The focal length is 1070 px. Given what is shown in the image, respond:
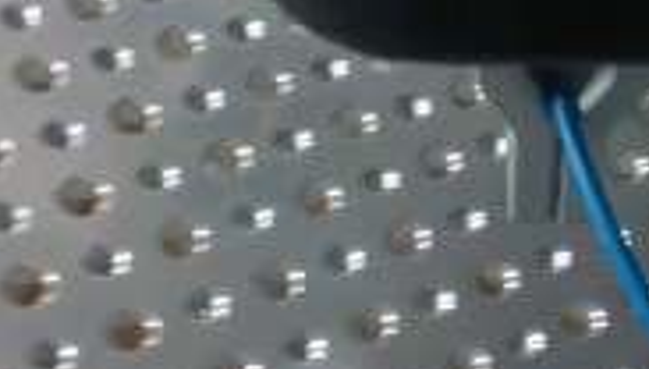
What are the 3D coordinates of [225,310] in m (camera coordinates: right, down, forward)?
(-0.019, 0.024, 0.212)

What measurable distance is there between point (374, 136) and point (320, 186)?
0.017 meters

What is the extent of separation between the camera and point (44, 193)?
217mm

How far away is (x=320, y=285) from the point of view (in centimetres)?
21.7

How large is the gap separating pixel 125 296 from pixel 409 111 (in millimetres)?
71

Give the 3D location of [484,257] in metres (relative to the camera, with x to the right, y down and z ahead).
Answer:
(0.033, 0.015, 0.224)

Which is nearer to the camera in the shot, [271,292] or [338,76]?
[271,292]

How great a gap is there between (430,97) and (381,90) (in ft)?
0.037

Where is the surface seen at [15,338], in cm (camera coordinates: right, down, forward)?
(-5.5, 2.8, 20.5)

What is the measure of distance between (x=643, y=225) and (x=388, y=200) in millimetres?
58

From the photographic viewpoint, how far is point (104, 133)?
224mm

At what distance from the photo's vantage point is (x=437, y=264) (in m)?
0.222

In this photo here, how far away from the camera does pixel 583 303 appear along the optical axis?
22.3cm

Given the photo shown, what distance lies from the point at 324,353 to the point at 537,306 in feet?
0.149

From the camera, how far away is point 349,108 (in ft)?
0.771

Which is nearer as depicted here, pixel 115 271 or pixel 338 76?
pixel 115 271

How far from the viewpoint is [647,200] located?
0.771 feet

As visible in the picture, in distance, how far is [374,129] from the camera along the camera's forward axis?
9.20 inches

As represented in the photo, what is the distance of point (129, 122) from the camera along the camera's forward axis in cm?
22.6

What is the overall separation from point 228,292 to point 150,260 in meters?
0.016
